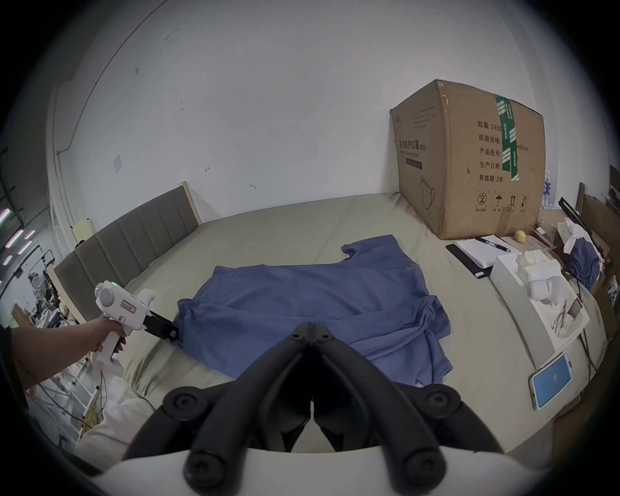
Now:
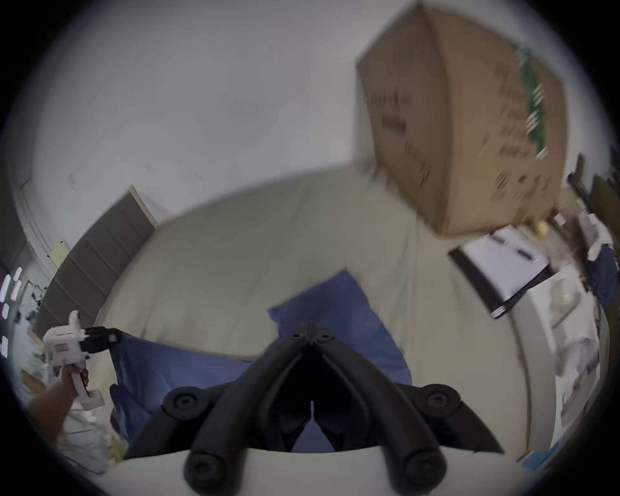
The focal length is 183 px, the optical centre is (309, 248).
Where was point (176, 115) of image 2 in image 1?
[245, 131]
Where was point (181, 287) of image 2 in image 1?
[247, 257]
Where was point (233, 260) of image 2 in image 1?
[296, 242]
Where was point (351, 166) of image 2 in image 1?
[381, 194]
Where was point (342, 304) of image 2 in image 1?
[380, 262]
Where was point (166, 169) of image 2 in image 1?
[225, 174]
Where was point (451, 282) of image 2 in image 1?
[447, 257]
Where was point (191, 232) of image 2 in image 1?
[248, 226]
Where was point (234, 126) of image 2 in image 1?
[293, 151]
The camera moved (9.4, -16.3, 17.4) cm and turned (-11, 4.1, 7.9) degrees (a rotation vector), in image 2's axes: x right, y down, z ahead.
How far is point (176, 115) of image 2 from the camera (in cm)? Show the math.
In image 1: (245, 131)
Lens distortion: too large to triangulate
Depth: about 59.5 cm
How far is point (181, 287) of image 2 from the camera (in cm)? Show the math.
In image 1: (247, 257)
Lens distortion: too large to triangulate
Depth: about 42.6 cm
